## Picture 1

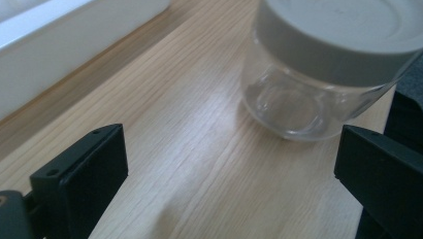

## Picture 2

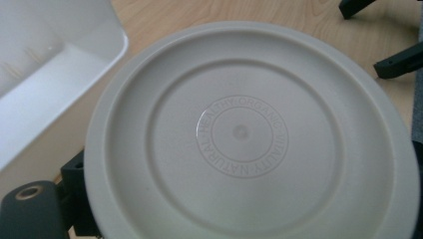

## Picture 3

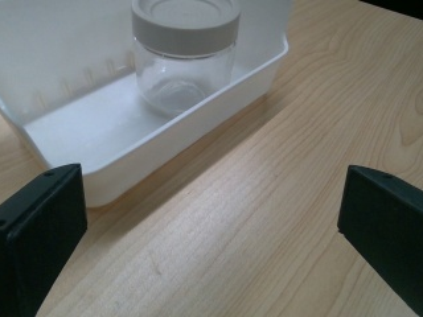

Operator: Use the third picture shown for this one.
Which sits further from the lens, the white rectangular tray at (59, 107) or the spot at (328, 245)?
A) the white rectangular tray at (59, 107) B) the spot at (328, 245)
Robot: A) the white rectangular tray at (59, 107)
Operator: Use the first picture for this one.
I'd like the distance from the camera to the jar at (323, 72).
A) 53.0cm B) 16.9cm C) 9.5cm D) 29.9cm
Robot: C) 9.5cm
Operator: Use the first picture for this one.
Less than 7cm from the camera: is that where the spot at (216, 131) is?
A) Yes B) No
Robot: B) No
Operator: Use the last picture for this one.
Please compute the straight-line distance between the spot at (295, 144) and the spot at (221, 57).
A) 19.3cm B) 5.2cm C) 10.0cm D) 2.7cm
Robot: C) 10.0cm
